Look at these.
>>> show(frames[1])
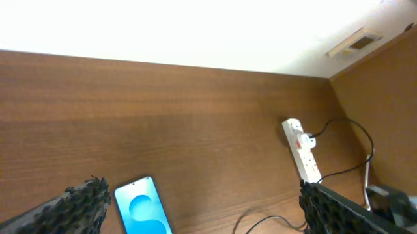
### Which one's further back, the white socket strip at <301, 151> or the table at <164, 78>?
white socket strip

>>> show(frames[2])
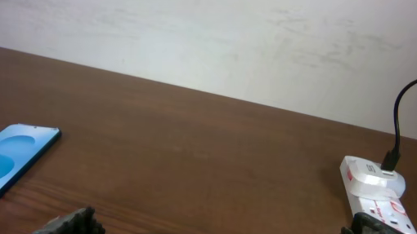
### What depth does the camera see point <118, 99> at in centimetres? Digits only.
55.1

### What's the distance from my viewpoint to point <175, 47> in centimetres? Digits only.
61.6

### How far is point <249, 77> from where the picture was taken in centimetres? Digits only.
60.5

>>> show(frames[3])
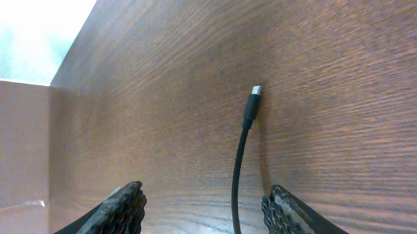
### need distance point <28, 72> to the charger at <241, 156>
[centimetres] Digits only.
81.1

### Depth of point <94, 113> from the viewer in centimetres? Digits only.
41.5

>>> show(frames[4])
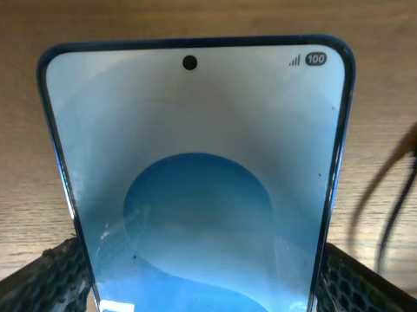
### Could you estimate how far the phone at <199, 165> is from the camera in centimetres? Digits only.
7.5

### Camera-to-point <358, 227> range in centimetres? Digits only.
18.8

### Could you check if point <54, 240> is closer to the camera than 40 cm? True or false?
true

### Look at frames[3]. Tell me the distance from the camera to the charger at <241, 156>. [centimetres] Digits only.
15.8

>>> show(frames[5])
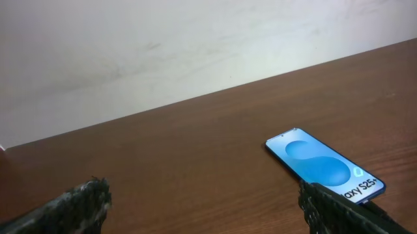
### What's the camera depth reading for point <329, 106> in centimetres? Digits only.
43.6

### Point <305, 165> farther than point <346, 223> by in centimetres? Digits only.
23.7

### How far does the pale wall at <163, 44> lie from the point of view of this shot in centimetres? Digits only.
55.4

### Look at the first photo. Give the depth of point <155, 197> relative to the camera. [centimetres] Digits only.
40.8

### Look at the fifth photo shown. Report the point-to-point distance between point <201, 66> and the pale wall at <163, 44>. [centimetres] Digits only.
11.8

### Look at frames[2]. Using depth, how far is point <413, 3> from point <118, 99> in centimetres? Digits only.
59.2

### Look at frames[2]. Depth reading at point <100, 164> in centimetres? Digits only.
36.9

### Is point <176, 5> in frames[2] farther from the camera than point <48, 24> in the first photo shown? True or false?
true

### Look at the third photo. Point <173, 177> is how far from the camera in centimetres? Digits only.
22.5

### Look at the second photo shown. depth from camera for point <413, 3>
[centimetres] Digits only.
46.8

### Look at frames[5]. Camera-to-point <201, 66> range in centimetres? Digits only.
59.5

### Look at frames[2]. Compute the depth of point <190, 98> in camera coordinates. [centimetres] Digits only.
60.2

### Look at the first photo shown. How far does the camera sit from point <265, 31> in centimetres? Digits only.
54.4

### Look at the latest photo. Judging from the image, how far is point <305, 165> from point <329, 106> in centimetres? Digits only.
19.2

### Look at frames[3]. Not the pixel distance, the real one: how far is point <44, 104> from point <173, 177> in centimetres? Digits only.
78.8

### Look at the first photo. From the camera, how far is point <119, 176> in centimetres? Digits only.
40.4

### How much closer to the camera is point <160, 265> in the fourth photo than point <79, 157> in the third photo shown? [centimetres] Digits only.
38.5

